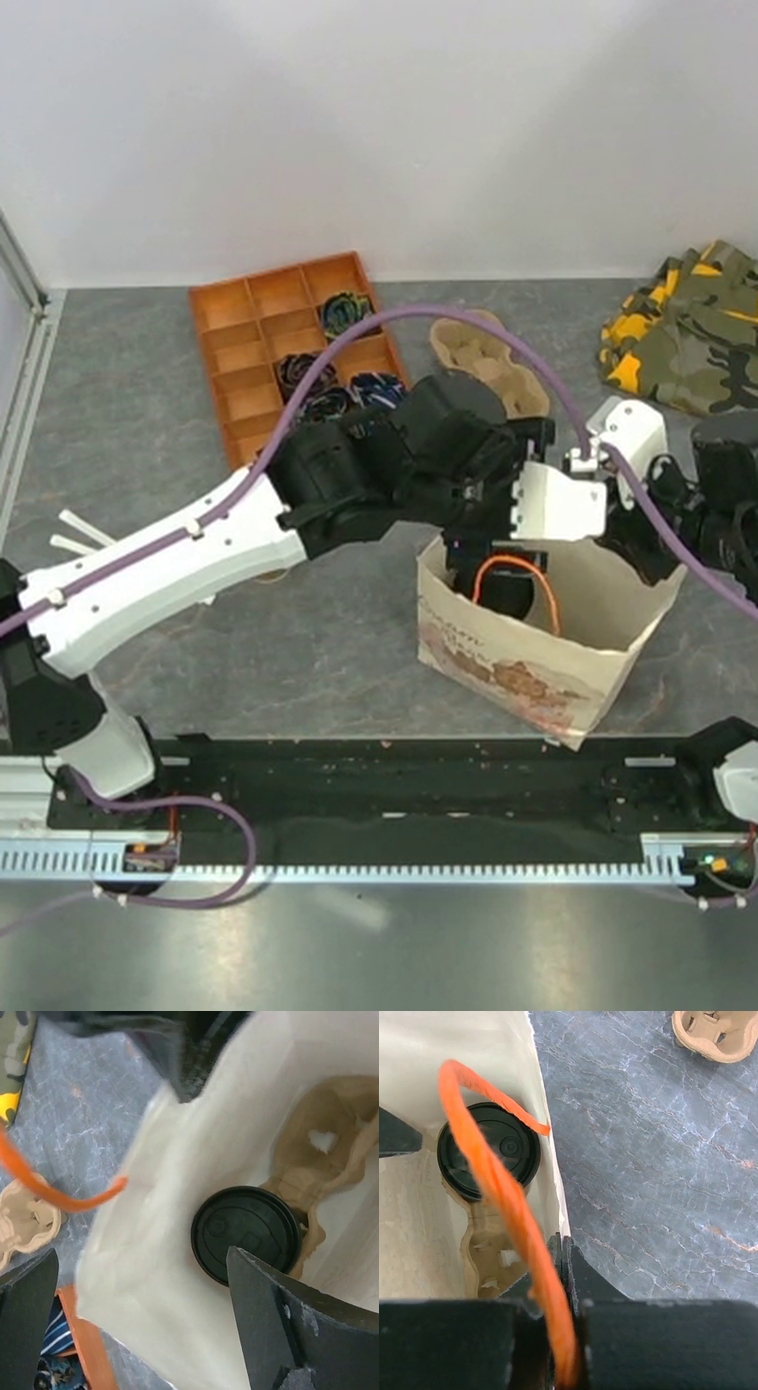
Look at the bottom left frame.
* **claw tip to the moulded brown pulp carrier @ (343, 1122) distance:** 28.8 cm
